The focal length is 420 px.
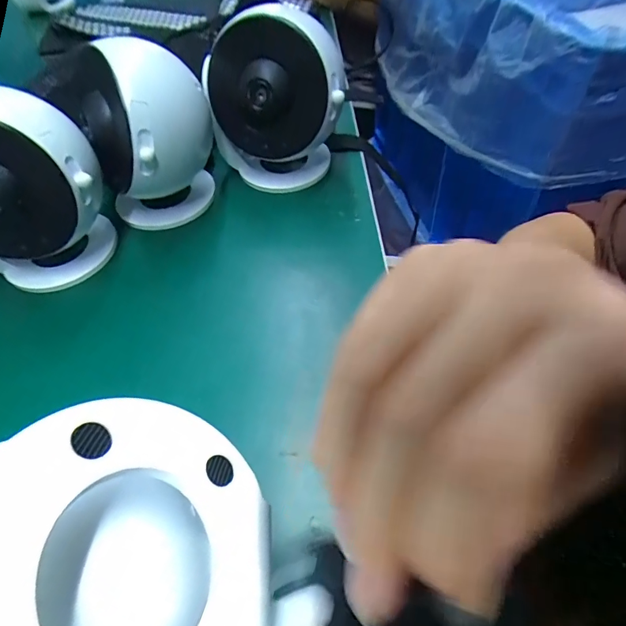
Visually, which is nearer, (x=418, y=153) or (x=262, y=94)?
(x=262, y=94)

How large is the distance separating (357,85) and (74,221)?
591 millimetres

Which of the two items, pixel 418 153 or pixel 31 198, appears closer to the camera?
pixel 31 198

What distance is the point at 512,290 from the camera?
0.089m

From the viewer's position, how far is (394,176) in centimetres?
54.9

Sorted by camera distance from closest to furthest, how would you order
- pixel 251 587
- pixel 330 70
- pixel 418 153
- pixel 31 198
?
pixel 251 587
pixel 31 198
pixel 330 70
pixel 418 153

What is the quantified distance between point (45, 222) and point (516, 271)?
0.298 m

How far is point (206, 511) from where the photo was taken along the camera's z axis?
0.413 ft

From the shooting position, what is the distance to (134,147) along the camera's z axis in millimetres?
278

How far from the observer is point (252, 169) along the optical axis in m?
0.378

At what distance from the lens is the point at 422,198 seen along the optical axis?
51.7 centimetres

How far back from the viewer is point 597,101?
264 mm

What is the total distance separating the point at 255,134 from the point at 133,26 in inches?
14.15

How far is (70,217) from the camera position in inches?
11.02

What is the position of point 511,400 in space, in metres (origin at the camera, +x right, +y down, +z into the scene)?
(0.037, 0.016, 0.078)

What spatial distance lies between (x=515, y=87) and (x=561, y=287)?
27.8 cm

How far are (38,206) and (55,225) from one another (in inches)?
0.59

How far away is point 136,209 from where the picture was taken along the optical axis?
0.355 meters

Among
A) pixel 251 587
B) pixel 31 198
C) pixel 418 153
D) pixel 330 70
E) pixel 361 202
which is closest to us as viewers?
pixel 251 587

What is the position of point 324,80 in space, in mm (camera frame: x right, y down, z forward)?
(8, -168, 302)

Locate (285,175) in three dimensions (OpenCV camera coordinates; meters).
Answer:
(-0.025, -0.124, 0.376)

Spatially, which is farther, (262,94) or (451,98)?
(451,98)
